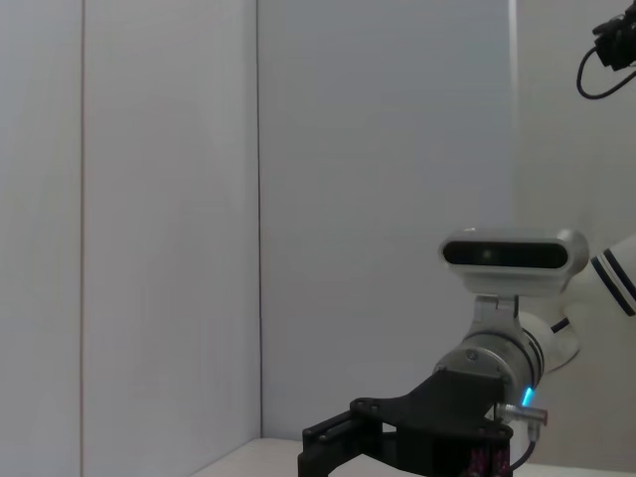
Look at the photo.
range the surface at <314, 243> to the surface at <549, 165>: 62.3 centimeters
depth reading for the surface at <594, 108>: 124.1 centimeters
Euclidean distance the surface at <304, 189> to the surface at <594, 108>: 70.1 centimeters
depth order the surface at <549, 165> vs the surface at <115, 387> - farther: The surface at <549, 165>
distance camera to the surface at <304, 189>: 90.4 centimeters
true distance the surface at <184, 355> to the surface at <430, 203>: 38.5 centimeters
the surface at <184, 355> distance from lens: 74.3 centimeters
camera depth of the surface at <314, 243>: 90.0 centimeters
